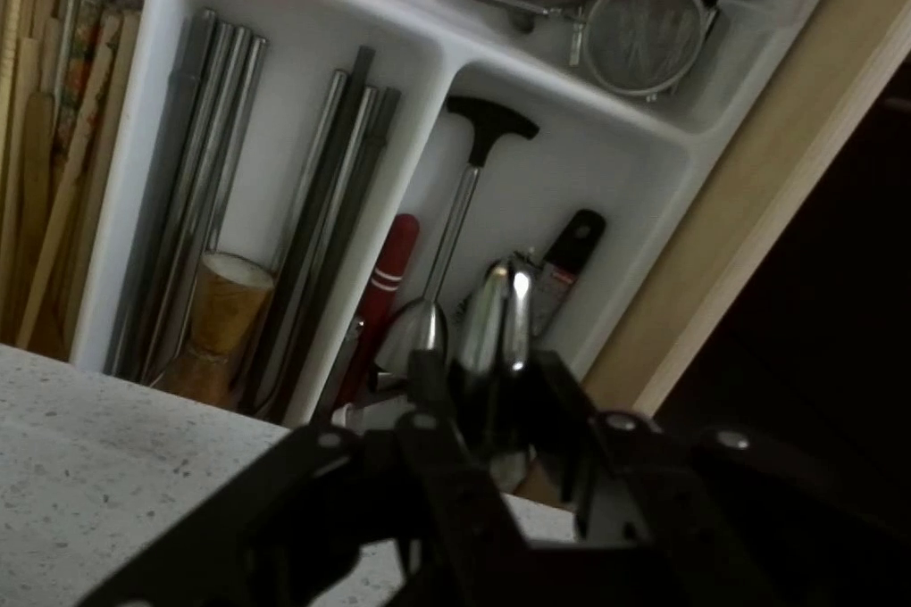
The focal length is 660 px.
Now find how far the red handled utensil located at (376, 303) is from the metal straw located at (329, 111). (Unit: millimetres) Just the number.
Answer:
98
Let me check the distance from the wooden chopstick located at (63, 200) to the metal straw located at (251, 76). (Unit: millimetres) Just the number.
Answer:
105
